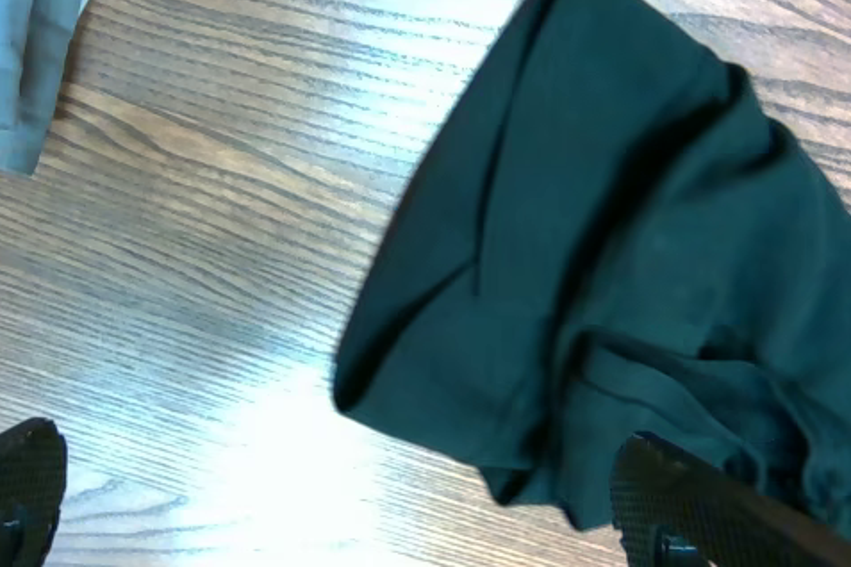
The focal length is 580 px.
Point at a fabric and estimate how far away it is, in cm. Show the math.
Location: (632, 282)
Edge pixels: (575, 523), (793, 139)
Apparent size = √((793 - 575)² + (523 - 139)²) = 442 px
Real size ≈ 19.2 cm
Depth = focal length × real size / apparent size = 580 × 19.2 / 442 = 25.2 cm
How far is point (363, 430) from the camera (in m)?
0.261
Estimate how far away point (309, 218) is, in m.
0.233
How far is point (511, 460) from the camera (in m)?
0.267
